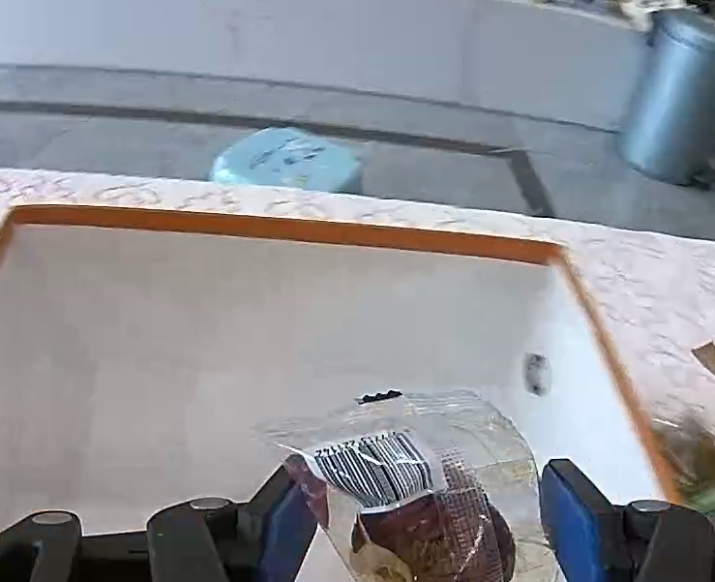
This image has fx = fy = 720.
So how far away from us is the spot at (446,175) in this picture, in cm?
Roughly 149 cm from the viewpoint.
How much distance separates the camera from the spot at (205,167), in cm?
138 cm.
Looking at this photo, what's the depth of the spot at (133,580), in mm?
Depth: 90 mm.
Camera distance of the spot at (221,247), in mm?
361 mm, roughly.
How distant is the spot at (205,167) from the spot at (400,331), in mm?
They're about 1064 mm apart.
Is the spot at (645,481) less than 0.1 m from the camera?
no
